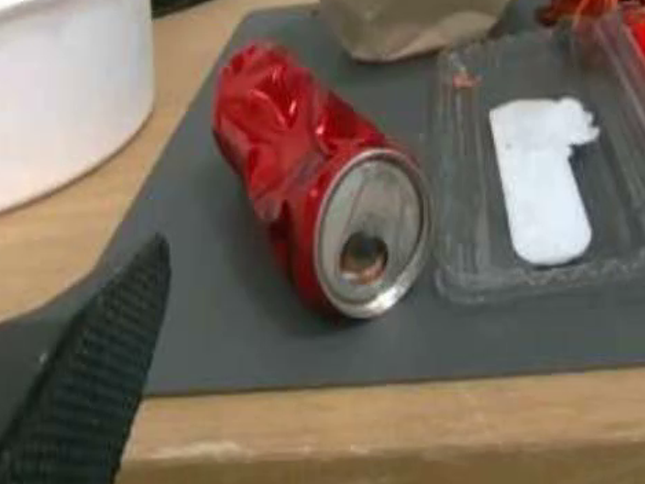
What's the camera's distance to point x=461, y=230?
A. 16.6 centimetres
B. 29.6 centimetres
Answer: B.
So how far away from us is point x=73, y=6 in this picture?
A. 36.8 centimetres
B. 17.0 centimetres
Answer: A.
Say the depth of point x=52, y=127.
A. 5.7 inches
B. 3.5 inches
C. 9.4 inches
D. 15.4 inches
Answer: D.
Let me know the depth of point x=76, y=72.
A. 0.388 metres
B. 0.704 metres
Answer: A.
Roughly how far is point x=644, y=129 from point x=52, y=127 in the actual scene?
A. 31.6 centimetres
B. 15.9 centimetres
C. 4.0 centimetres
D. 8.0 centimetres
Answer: A.
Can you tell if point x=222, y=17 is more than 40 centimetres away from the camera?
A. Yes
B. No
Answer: A.
